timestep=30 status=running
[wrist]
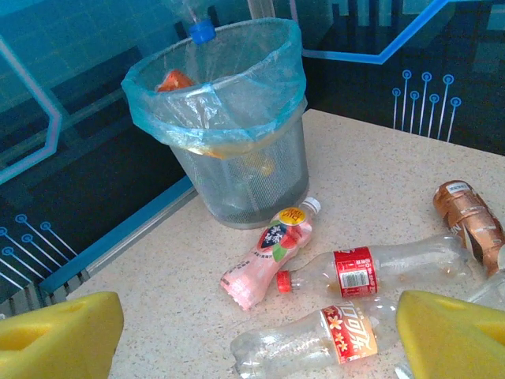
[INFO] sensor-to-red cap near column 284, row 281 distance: 17 in
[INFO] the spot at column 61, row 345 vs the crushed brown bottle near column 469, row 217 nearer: the spot at column 61, row 345
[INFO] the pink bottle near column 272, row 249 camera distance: 18 in
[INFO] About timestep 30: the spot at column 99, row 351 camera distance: 3 in
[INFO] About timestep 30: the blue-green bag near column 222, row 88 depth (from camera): 14 in
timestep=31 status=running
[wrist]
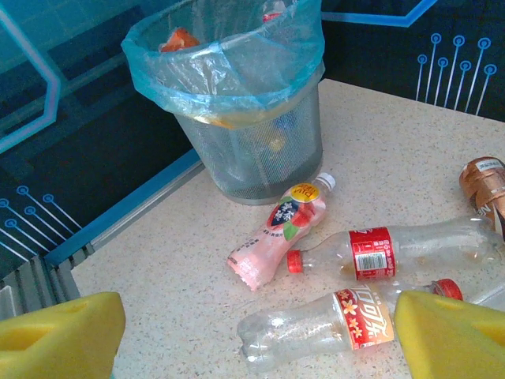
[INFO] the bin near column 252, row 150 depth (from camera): 17 in
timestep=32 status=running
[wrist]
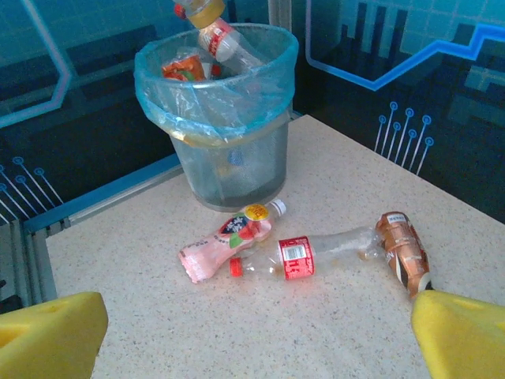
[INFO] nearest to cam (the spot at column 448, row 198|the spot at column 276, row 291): the spot at column 276, row 291
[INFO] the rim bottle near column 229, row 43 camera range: 21 in
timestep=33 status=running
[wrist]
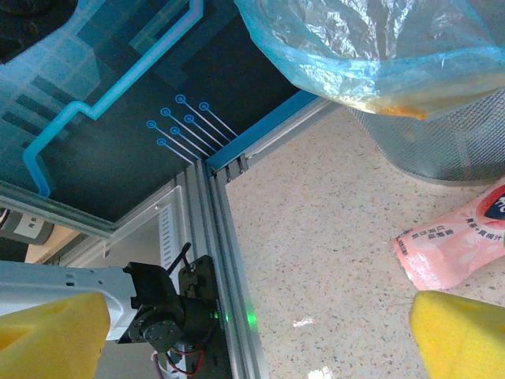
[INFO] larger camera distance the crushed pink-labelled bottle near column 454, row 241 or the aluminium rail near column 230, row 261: the aluminium rail
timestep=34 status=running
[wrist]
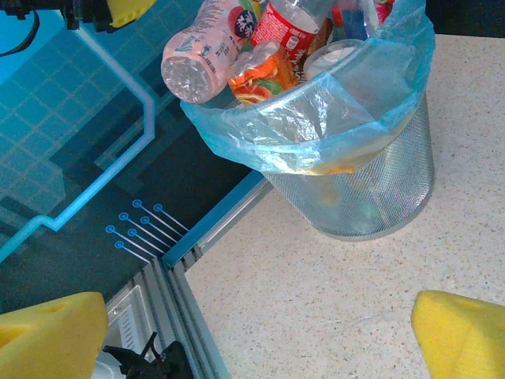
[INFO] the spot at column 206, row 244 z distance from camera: 26 in
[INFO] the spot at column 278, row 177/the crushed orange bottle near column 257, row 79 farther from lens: the spot at column 278, row 177
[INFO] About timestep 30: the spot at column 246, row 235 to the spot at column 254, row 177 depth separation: 3 in
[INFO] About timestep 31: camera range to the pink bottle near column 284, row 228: 16 in
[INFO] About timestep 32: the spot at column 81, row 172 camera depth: 28 in
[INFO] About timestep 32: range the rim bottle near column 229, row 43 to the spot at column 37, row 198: 21 in
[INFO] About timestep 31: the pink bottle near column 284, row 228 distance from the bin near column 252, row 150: 5 in
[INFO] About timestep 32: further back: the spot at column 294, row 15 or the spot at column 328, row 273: the spot at column 294, row 15
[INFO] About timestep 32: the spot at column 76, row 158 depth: 27 in
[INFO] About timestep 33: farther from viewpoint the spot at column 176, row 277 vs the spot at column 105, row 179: the spot at column 105, row 179
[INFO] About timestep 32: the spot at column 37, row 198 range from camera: 27 in
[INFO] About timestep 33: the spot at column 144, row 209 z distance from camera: 27 in
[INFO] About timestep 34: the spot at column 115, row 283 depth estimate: 26 in
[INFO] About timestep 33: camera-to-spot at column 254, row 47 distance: 19 in
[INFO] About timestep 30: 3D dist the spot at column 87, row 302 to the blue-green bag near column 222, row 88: 13 in
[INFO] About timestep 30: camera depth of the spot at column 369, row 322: 13 in
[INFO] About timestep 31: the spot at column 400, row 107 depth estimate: 24 in
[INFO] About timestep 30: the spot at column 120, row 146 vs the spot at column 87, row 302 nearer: the spot at column 87, row 302
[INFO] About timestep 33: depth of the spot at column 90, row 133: 21 in
